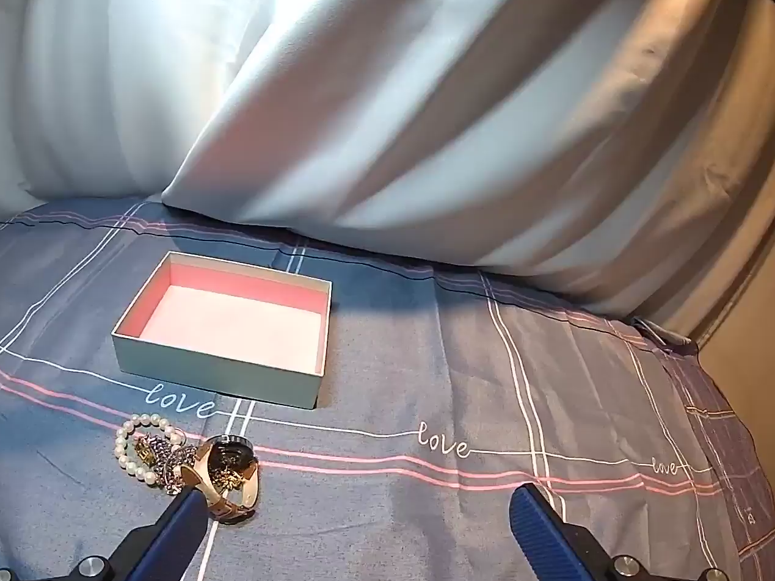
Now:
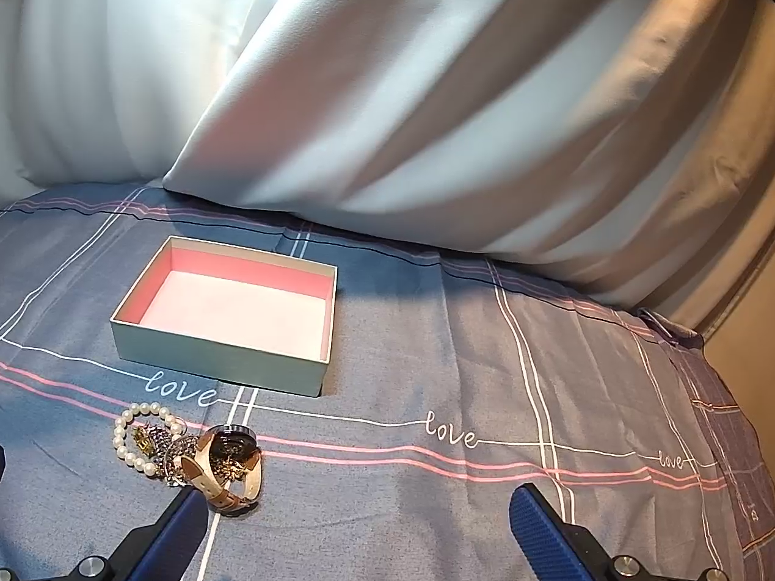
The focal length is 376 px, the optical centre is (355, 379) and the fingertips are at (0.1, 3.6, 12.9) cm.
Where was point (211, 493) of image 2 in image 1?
[210, 501]
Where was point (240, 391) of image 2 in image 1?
[237, 403]
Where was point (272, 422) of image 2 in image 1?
[269, 433]
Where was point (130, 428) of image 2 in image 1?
[131, 439]
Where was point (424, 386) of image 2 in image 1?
[417, 398]
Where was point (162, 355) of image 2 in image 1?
[161, 368]
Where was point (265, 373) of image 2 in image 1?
[262, 386]
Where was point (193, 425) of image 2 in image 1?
[192, 436]
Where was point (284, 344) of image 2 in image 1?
[280, 358]
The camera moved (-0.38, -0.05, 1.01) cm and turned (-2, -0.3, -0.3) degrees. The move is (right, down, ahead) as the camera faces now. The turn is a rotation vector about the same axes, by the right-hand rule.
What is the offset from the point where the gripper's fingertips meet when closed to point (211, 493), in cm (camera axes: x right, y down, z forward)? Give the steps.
In image 1: (210, 501)
Lens distortion: too large to triangulate
Estimated depth ≈ 23.0 cm
Right of the camera ≈ -9.6 cm
Down from the camera ≈ 7.7 cm
From the fingertips = (right, down, depth) − fingertips = (-9.6, 7.7, 23.0) − (0.1, 3.6, 12.9) = (-9.7, 4.1, 10.1) cm
Between the fingers? no
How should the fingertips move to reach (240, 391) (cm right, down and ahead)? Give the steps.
In image 1: (237, 403)
Lens distortion: small
With the camera's turn undone = (237, 403) rotated by (2, 0.3, 0.3) degrees = (239, 389)
Shift in y = 389 − 391 = -2 px, too small to triangulate
Estimated depth ≈ 33.1 cm
Right of the camera ≈ -10.5 cm
Down from the camera ≈ 1.1 cm
From the fingertips = (right, down, depth) − fingertips = (-10.5, 1.1, 33.1) − (0.1, 3.6, 12.9) = (-10.6, -2.5, 20.2) cm
Between the fingers? no
